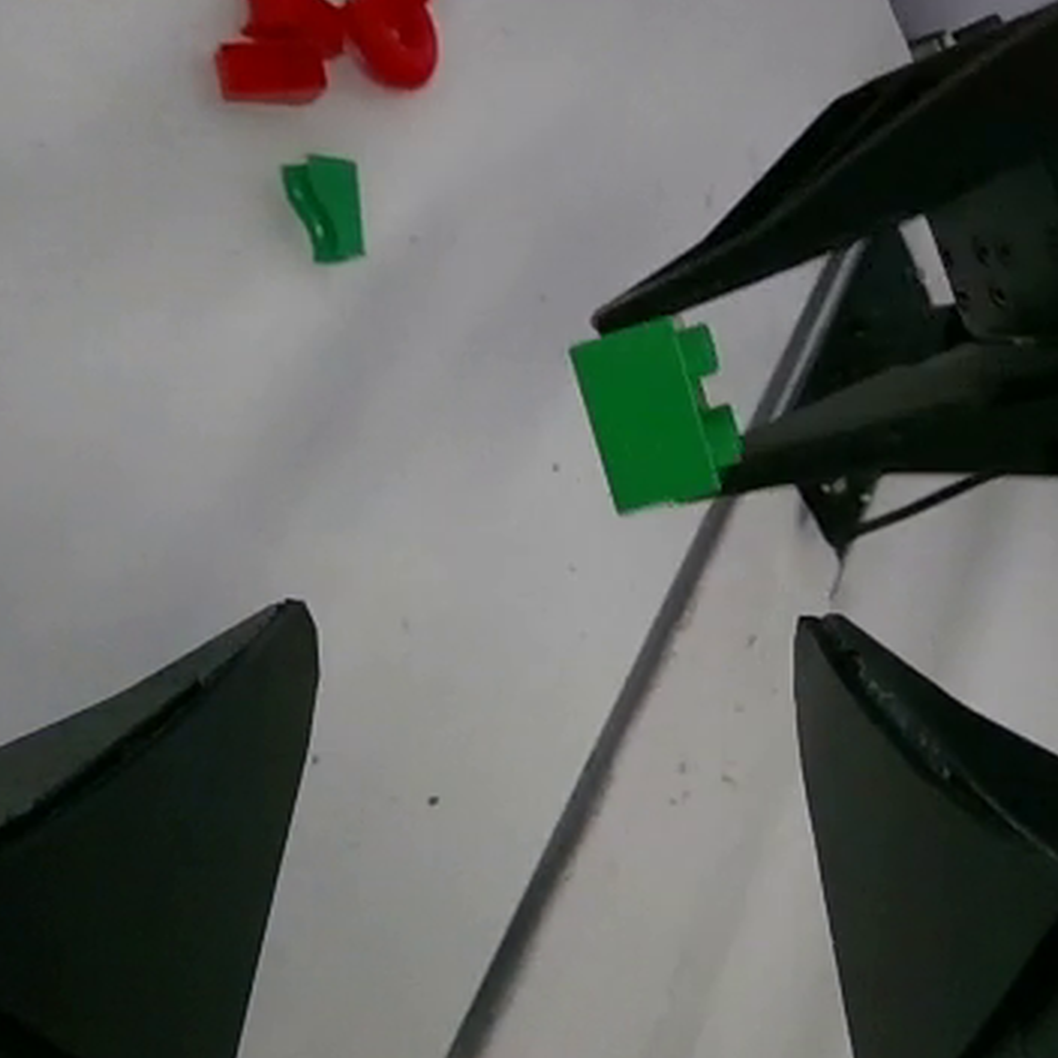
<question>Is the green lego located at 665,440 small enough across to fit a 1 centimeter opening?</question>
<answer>No.</answer>
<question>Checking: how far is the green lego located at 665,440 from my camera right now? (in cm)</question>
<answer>I'd say 21.0 centimeters.</answer>
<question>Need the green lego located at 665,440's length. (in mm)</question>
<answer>I make the green lego located at 665,440 about 32 millimeters.</answer>
